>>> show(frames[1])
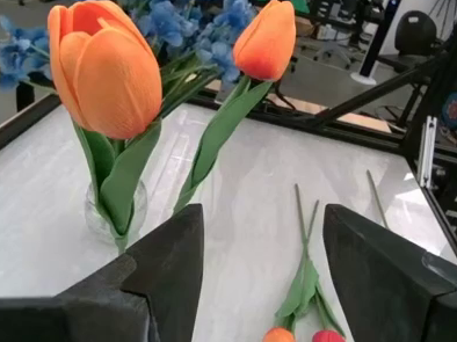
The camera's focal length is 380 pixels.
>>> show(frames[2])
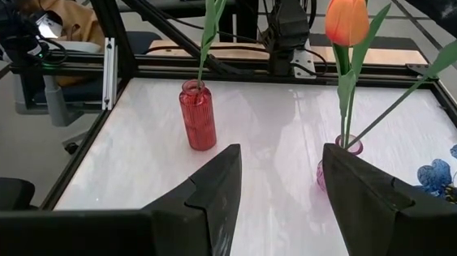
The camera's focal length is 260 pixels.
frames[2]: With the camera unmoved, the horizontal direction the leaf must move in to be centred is left.
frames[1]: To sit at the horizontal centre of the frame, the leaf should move right.
